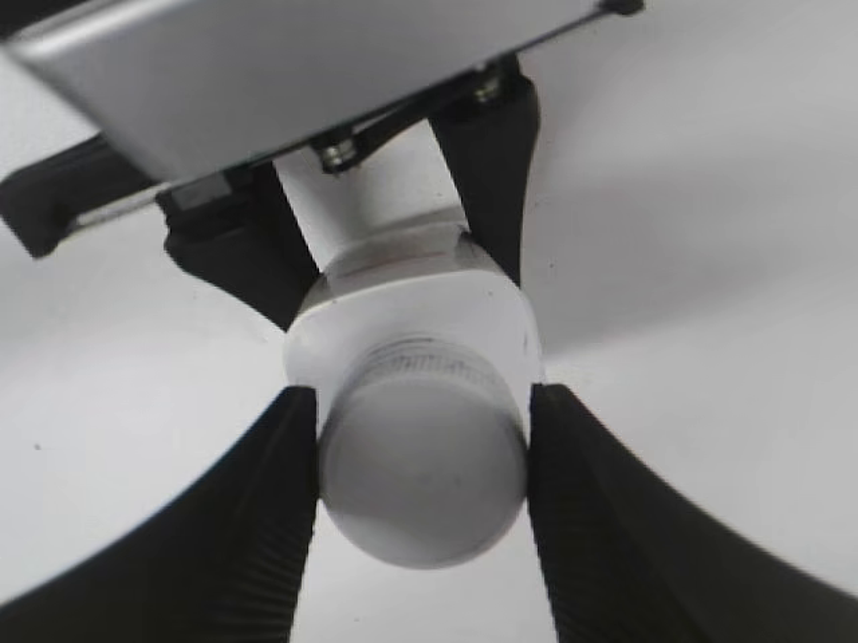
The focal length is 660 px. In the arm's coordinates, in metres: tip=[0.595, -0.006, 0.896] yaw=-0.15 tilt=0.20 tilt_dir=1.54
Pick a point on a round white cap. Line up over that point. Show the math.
Round white cap: at (418, 469)
Going straight down, the gripper lands at: (425, 434)
Gap right in the image ~ -0.001 m
Gap up in the image ~ -0.003 m
Image right, in the arm's axes = (cos(yaw), sin(yaw)) = (cos(-0.15), sin(-0.15)) = (0.989, -0.149)
Image up, in the arm's axes = (-sin(yaw), cos(yaw)) = (0.149, 0.989)
Move = gap right * image right + gap up * image up = -0.001 * (0.989, -0.149) + (-0.003) * (0.149, 0.989) = (-0.001, -0.003) m
Goal = tip + move = (0.595, -0.006) + (-0.001, -0.003) = (0.594, -0.009) m
Distance to move = sqrt((-0.001)**2 + (-0.003)**2) = 0.003 m
Lined up already (within 0.02 m)? 0.003 < 0.02, so yes
